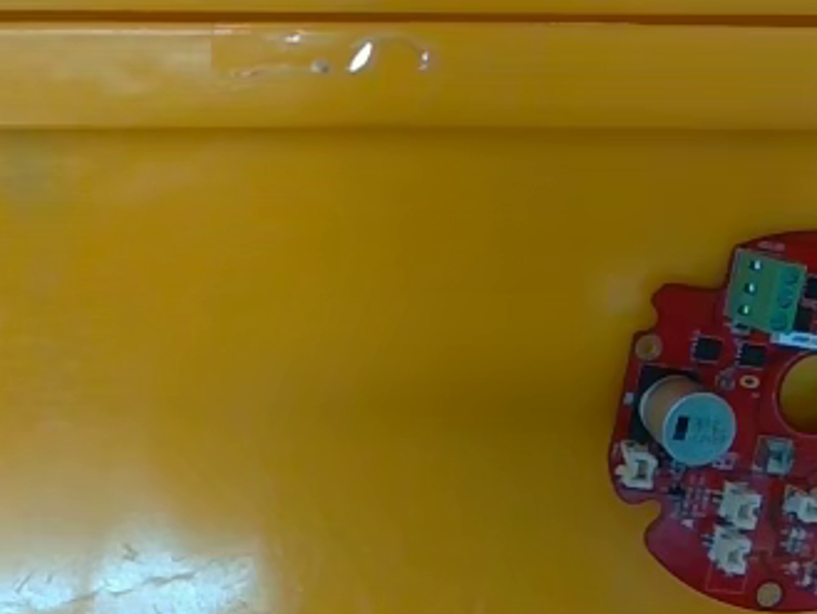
Prompt: How wide is the green terminal block where the fingers would close on it?
Response: approx. 1.6 centimeters

Prompt: If I'm looking through this camera, how far away is the green terminal block?
Response: approx. 21.6 centimeters

Prompt: I want to know how far the red circuit board is from the camera.
Response: approx. 22.5 centimeters

